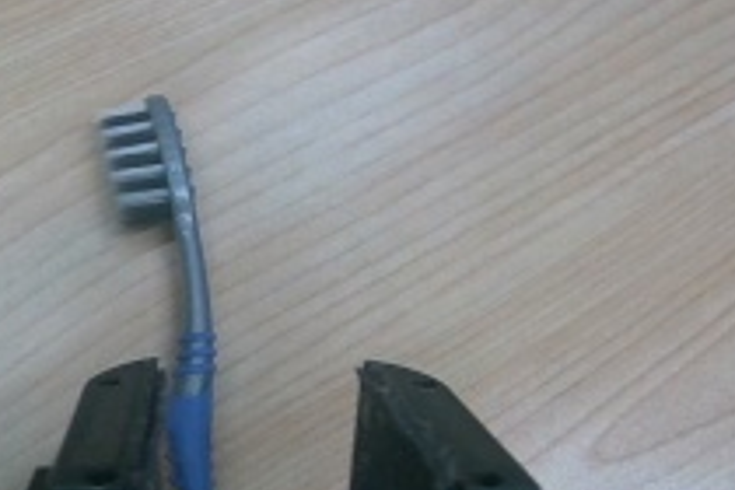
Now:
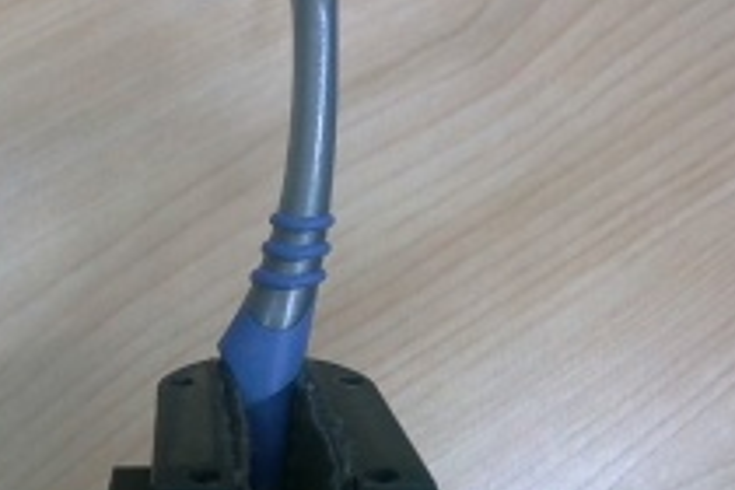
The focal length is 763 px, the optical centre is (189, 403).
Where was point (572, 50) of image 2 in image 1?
out of view
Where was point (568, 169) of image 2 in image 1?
[545, 90]
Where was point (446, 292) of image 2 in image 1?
[411, 213]
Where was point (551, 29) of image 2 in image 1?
out of view
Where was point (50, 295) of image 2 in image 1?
out of view
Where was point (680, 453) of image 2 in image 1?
[683, 396]
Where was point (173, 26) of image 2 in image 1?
out of view
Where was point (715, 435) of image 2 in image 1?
[722, 378]
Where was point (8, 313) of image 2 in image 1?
out of view
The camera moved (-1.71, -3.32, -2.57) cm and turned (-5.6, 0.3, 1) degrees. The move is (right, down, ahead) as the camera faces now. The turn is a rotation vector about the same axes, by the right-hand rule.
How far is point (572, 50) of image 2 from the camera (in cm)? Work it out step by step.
In image 1: out of view, so can't triangulate
Depth ≈ 20.6 cm
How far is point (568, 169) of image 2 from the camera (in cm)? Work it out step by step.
In image 1: (545, 90)
Lens distortion: small
Without the rotation = (545, 90) rotated by (5.6, -0.3, -1) degrees = (550, -7)
Parallax in y = -7 - 169 = -176 px
Pixels from centre = -7 - 403 = -410 px
Depth = (focal length · move down - pixels from centre · move ahead) / parallax = (763 · (-3.32) - (-410) · (-2.57)) / (-176) = (-2533.16 - 1053.7) / (-176) = -3586.86 / (-176) = 20.4 cm
